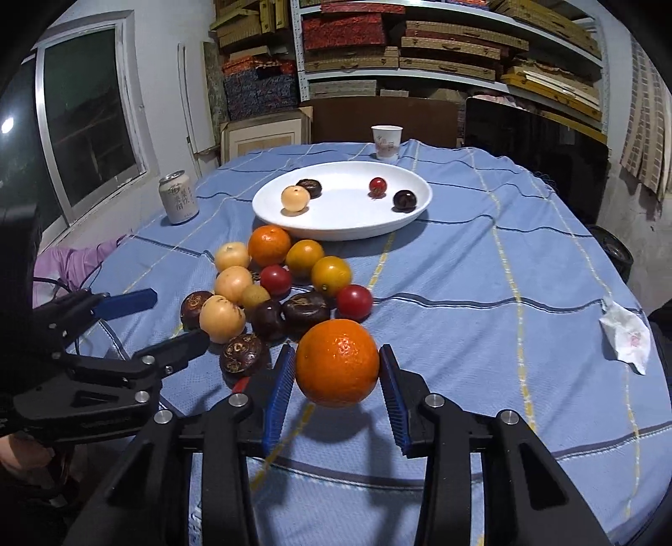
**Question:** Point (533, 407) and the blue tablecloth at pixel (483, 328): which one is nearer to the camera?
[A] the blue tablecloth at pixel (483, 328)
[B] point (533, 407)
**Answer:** [B]

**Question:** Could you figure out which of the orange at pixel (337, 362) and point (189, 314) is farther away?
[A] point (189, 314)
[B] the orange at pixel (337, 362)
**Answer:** [A]

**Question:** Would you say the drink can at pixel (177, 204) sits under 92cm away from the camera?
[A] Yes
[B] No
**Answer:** [A]

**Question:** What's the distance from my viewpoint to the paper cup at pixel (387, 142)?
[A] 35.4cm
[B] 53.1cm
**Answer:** [B]

